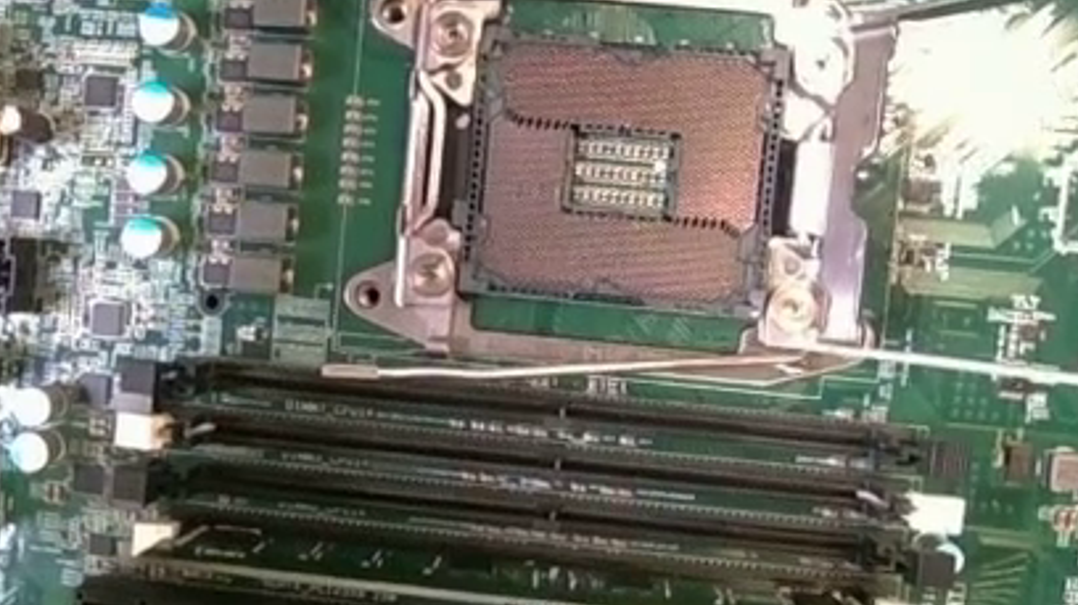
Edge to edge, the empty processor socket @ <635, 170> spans 57 mm.
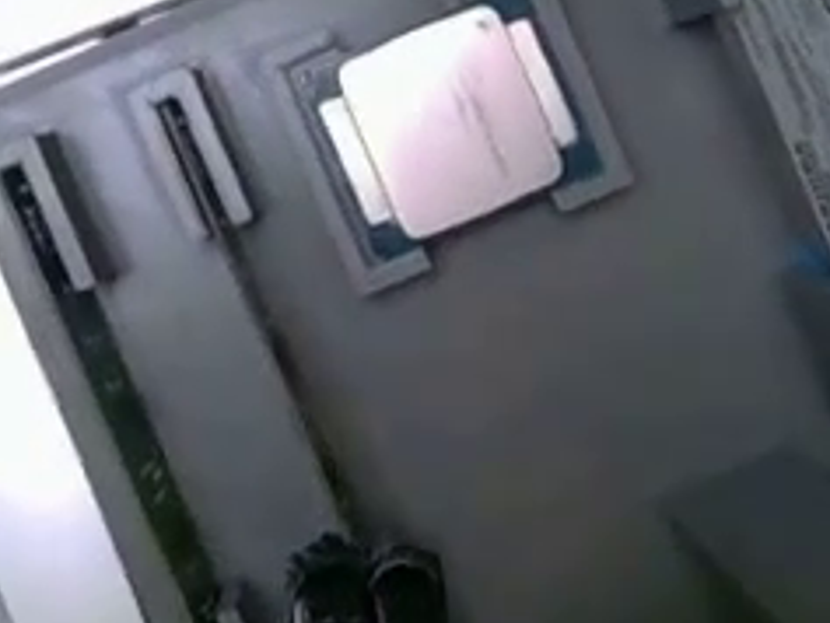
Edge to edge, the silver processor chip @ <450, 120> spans 48 mm.
